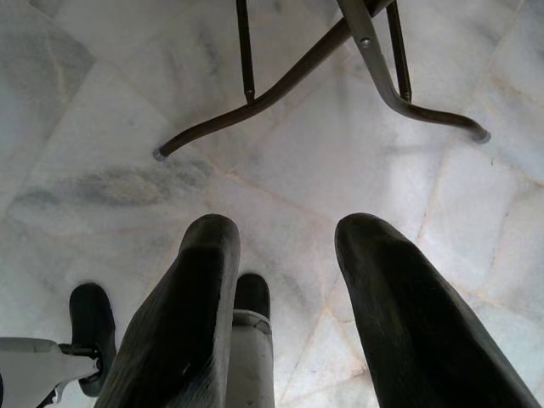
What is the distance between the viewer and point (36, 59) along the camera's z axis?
695 millimetres

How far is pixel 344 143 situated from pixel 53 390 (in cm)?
59.4

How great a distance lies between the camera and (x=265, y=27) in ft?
2.264

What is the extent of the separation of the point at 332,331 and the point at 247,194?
301 millimetres

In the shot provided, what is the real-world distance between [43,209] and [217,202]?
33.7 cm

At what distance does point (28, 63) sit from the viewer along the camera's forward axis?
2.276 feet

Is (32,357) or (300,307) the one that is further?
(300,307)

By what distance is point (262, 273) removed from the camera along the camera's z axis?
2.096 feet

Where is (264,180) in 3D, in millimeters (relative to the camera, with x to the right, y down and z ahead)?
(-14, -38, 657)

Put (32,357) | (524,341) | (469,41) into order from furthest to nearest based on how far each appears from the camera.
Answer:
1. (469,41)
2. (524,341)
3. (32,357)

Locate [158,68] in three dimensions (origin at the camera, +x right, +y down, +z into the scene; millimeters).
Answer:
(-230, -267, 687)

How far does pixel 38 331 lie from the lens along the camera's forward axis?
0.628 m

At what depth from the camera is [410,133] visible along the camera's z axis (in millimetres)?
669

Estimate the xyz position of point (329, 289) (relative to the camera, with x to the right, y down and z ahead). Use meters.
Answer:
(0.107, 0.166, 0.635)

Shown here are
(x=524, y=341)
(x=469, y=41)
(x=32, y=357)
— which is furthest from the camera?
(x=469, y=41)

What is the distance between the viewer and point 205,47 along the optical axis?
690 millimetres

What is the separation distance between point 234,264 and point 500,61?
822 millimetres

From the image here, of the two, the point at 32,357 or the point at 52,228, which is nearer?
the point at 32,357

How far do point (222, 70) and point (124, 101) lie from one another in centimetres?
20.6

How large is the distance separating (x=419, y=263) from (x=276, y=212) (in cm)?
57.7

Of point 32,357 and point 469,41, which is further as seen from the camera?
point 469,41

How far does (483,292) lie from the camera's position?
0.639 m

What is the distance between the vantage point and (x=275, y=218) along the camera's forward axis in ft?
2.130
